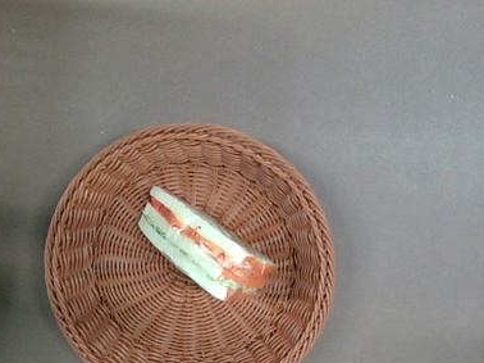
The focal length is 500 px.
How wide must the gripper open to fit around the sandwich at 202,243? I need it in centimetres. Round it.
5 centimetres.
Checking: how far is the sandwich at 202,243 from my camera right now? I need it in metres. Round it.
0.46 metres.
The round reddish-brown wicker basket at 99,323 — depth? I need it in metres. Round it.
0.54 metres.
